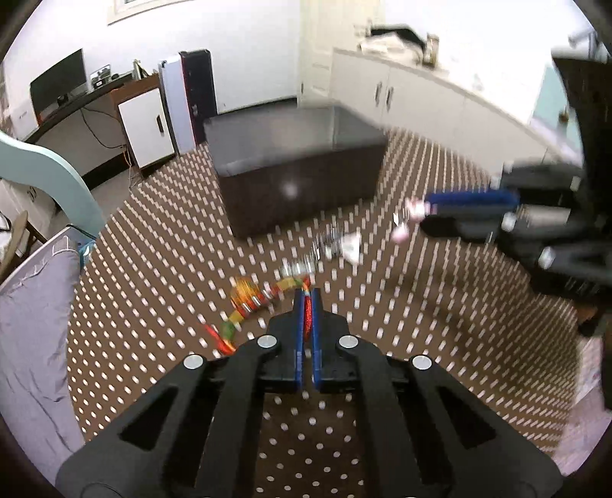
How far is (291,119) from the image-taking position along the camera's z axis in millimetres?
195

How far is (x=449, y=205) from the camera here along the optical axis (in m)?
0.121

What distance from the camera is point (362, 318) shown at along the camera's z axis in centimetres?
14.9

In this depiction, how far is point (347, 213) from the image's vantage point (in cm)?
21.2

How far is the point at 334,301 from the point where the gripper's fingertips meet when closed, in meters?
0.034

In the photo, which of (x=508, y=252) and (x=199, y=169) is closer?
(x=508, y=252)

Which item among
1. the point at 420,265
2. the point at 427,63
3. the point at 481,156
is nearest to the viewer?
the point at 420,265

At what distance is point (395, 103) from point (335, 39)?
113.2cm

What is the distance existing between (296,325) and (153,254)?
152 millimetres

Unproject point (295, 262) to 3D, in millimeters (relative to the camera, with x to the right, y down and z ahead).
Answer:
(-9, 19, 175)

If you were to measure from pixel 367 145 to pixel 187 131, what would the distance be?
156.7 centimetres

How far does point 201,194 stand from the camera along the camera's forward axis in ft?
0.733

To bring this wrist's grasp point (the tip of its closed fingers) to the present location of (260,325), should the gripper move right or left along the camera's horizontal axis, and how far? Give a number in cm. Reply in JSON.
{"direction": "left", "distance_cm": 3.0}

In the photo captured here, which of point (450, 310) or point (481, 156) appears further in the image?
point (481, 156)

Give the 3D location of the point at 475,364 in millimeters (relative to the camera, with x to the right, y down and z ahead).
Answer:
(122, 92, 121)

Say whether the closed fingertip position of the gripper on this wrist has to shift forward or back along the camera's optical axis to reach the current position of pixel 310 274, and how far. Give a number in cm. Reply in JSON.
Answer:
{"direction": "forward", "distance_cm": 3.8}

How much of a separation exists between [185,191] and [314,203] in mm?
141

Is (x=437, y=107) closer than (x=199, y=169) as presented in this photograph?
No

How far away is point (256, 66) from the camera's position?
173.2 centimetres

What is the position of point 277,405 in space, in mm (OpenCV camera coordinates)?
(-17, 97, 111)

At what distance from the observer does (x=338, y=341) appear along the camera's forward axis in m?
0.079

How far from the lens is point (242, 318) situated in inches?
5.73

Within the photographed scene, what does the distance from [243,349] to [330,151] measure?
13.7 centimetres

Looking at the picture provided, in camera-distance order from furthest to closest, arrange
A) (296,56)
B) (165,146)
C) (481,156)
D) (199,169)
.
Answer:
(296,56) → (165,146) → (481,156) → (199,169)

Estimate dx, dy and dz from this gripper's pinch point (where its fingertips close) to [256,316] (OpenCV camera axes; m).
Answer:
(-0.033, 0.017, 0.017)

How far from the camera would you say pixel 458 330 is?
140 millimetres

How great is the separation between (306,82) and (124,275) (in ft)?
7.966
